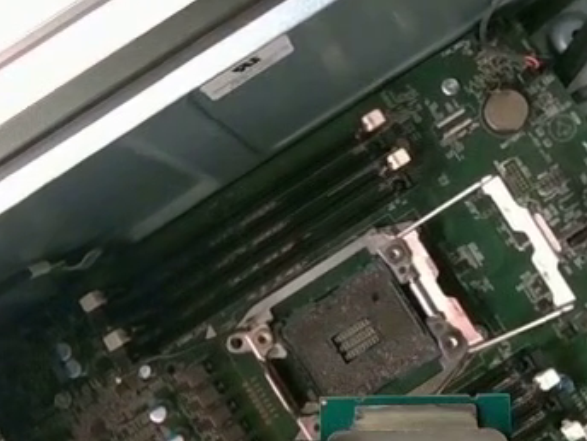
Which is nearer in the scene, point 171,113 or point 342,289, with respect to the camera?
point 171,113

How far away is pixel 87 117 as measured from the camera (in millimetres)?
172

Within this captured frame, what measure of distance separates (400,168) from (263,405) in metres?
0.124

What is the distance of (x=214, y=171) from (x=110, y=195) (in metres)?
0.051

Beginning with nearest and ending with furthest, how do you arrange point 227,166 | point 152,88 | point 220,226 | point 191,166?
point 152,88, point 191,166, point 227,166, point 220,226

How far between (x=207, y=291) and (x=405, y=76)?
135mm

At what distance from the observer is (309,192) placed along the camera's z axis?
12.31 inches

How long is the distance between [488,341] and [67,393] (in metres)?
0.192

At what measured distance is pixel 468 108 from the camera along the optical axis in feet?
1.004

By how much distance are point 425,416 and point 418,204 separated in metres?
0.159

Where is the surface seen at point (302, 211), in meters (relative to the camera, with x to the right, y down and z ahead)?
(0.005, -0.004, 0.313)

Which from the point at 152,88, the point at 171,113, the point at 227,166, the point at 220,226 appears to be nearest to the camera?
the point at 152,88

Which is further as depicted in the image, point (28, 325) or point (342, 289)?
point (28, 325)

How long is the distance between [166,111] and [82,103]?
3.8 cm

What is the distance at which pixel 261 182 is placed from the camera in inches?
12.50

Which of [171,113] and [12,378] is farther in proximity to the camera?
[12,378]

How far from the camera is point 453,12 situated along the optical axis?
0.895ft

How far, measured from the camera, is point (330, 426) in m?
0.157

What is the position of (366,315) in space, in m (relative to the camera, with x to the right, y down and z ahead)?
(0.033, 0.042, 0.304)

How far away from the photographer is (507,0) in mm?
299

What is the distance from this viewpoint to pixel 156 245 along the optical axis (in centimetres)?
32.3

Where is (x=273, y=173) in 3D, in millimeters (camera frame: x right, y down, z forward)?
(-8, -22, 317)

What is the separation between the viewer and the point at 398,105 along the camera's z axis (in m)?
0.311
